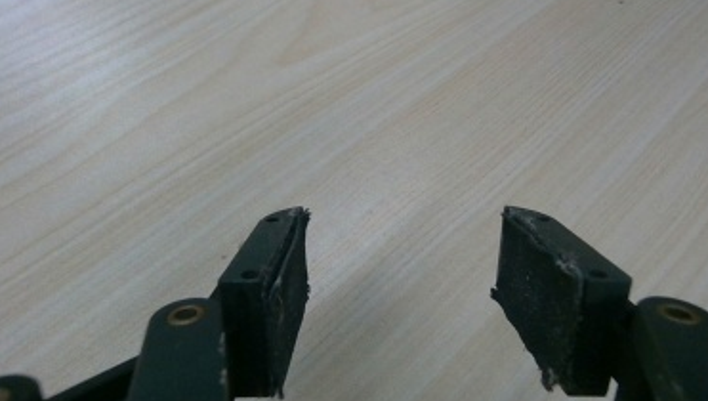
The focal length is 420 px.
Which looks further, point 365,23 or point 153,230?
point 365,23

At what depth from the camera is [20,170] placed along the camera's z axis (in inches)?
5.81

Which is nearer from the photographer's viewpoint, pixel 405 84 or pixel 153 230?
pixel 153 230

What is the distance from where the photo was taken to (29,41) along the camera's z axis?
174mm

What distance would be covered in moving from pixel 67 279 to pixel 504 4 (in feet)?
0.708

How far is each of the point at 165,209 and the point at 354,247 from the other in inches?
2.60

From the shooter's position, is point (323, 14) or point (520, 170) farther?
point (323, 14)

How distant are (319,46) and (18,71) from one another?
118mm

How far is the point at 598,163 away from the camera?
164 mm

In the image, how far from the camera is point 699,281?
0.144m

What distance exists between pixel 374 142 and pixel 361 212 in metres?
0.031

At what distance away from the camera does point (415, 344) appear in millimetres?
130

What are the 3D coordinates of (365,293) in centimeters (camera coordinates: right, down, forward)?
(0.4, 3.0, 13.5)

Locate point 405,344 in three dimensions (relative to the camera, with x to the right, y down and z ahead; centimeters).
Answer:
(1.6, 4.6, 13.0)

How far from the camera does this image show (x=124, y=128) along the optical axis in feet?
0.517

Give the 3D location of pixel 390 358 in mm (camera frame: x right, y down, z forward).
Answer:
(11, 49, 127)

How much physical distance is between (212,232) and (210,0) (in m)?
0.114

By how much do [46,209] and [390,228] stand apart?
0.380ft

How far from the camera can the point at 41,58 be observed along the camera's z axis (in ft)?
0.560

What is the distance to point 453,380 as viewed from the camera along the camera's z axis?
0.411 feet

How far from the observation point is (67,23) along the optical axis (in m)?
0.180
